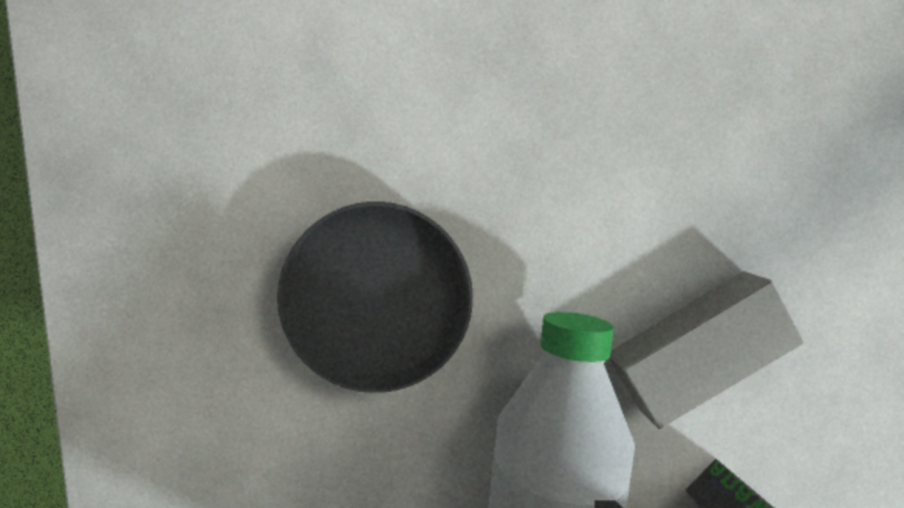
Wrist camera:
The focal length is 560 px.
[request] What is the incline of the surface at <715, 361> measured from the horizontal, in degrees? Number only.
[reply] 0
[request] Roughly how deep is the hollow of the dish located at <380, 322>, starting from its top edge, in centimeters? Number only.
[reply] 1.5
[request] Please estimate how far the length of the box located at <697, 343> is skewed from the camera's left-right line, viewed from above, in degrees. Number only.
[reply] 31
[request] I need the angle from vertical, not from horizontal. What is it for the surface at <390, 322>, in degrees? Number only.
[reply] 90
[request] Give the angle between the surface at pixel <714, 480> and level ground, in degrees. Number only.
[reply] 90
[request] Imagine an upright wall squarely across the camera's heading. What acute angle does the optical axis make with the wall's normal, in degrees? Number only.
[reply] 78
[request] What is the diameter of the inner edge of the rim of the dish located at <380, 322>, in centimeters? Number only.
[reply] 8.5
